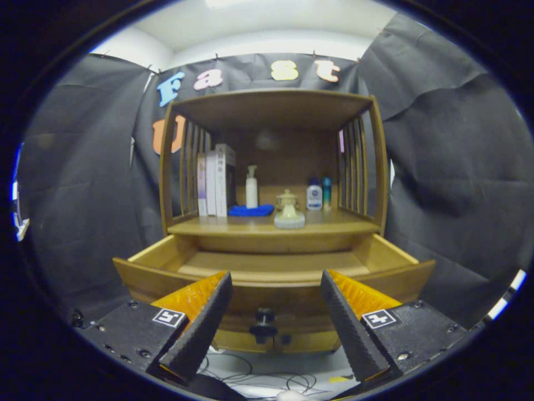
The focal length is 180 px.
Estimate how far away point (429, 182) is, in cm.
59.0
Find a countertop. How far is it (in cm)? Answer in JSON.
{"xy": [331, 225], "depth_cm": 43.4}
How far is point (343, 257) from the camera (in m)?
0.46
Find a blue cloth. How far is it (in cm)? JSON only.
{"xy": [256, 211], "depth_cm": 58.7}
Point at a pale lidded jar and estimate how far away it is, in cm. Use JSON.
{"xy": [286, 199], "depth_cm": 64.7}
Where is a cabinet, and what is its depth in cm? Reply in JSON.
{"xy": [276, 111], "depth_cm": 48.7}
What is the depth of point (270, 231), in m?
0.40
